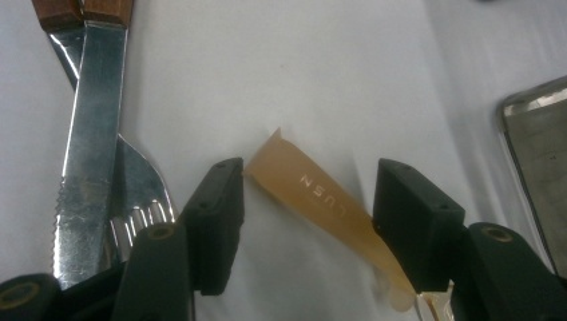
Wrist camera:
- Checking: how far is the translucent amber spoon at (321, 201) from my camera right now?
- Roughly 10.1 centimetres.
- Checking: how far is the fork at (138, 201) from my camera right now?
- Roughly 10.2 centimetres.
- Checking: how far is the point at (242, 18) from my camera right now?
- Roughly 11.6 centimetres.
